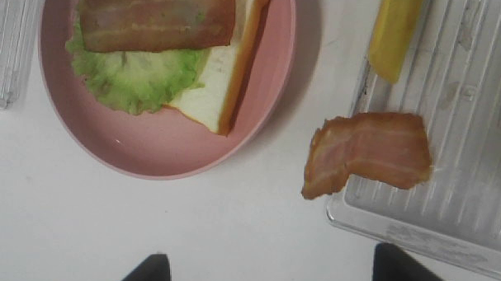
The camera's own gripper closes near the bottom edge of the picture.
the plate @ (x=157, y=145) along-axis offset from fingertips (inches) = 8
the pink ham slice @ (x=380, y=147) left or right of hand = right
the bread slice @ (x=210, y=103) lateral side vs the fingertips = left
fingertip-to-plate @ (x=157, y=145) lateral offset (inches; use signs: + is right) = -3
